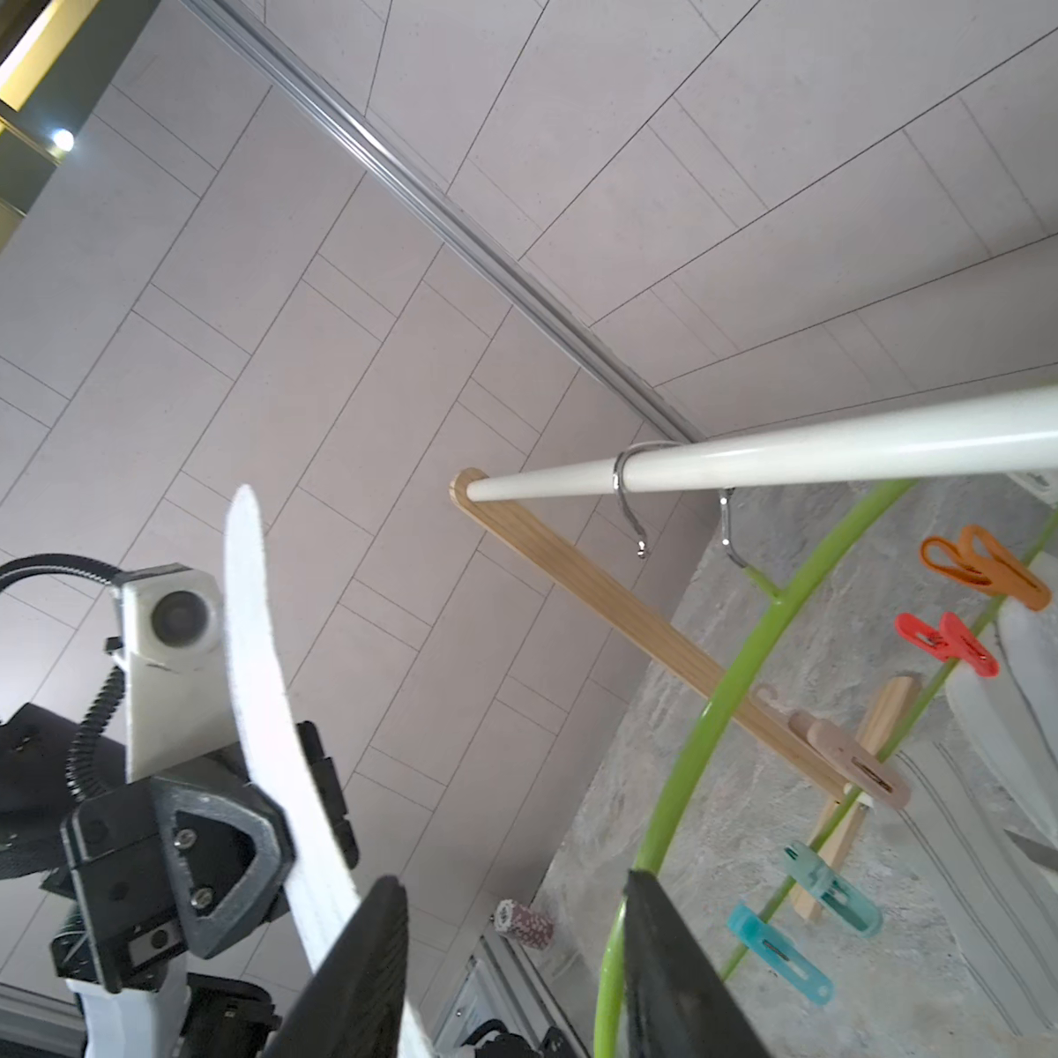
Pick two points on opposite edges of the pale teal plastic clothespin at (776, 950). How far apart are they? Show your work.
Real span ≈ 6.0 cm
Opposite edges: (732, 911), (830, 998)
Span in the image = √((830 − 732)² + (998 − 911)²) = 131 px
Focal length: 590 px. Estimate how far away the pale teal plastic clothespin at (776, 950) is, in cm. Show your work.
Distance = focal length × real span ÷ span in the image = 590 × 6.0 ÷ 131 = 27.0 cm
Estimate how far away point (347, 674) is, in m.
0.815
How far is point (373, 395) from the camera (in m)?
0.803
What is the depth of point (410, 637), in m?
0.841
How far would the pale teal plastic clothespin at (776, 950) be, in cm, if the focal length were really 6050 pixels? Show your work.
Distance = focal length × real span ÷ span in the image = 6050 × 6.0 ÷ 131 = 277.1 cm
